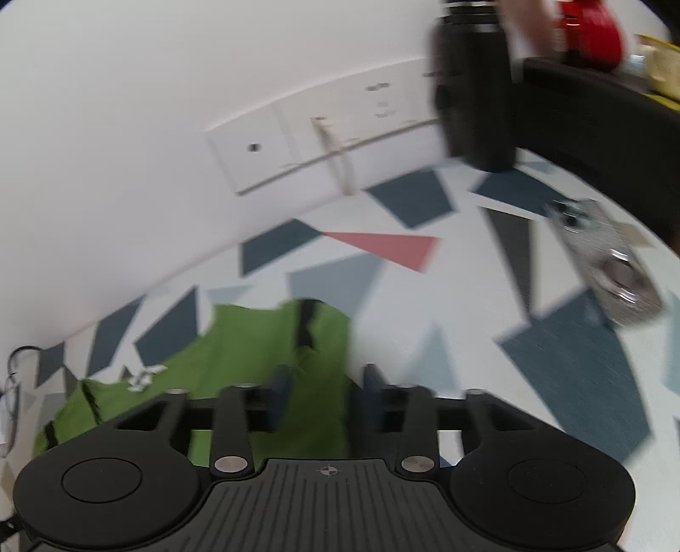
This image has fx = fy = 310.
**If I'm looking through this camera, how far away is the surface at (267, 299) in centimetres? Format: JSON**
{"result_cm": 32.0}

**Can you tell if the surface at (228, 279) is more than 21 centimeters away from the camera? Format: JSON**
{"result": true}

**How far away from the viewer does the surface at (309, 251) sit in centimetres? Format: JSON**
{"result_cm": 35.2}

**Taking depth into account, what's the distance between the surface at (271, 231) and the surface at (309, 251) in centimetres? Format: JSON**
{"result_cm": 8.2}

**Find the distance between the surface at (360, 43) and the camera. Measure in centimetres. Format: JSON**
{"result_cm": 28.7}

